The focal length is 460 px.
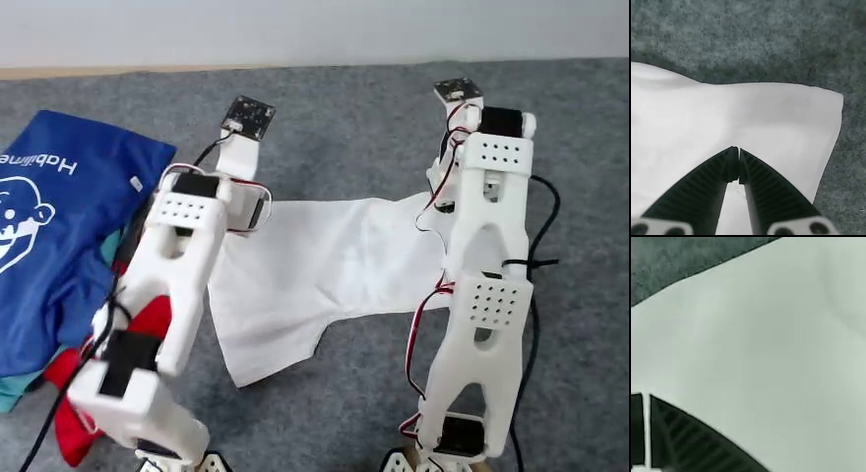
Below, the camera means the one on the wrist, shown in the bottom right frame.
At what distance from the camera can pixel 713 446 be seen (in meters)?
0.108

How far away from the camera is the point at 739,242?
180mm

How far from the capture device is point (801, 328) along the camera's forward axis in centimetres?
18.2

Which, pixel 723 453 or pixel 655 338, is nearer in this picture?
pixel 723 453

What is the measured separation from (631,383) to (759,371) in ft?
0.163

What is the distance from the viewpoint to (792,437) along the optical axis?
0.182m

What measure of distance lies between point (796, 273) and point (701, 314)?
4.0cm

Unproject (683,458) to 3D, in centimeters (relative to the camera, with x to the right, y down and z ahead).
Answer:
(-1.4, 2.3, 10.4)

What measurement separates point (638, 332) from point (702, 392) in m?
0.034

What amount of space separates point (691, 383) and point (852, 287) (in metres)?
0.071

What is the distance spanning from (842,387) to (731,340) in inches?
1.78

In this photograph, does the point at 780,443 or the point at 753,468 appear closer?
the point at 753,468

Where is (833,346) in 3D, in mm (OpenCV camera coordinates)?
(32, -3, 184)

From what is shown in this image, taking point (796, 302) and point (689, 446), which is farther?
point (796, 302)

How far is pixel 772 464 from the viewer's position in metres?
0.182

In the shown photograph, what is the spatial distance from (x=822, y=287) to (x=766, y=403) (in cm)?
4.9

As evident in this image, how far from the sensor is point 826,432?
18.4cm

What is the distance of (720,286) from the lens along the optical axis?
0.179 meters

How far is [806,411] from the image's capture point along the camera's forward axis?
183mm

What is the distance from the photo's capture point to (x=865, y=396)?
0.185m

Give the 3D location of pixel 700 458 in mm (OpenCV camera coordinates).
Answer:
(-11, 23, 104)
